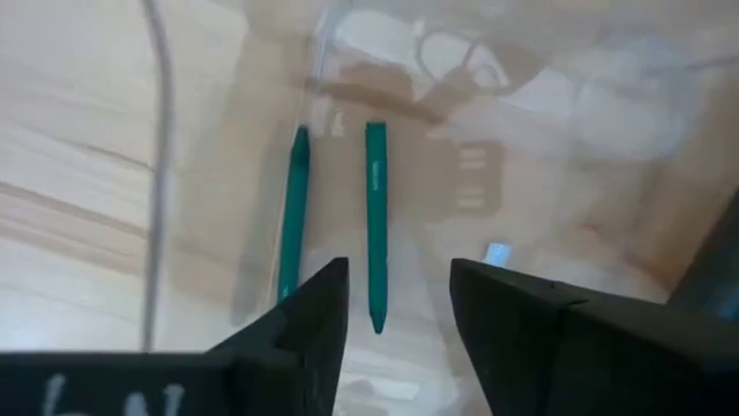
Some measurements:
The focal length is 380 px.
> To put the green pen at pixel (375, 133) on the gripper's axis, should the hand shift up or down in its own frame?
Up.
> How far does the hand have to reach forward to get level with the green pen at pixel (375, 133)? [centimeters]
~5.5 cm.
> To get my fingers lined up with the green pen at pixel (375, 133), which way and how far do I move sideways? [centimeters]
Left by 0.7 cm.
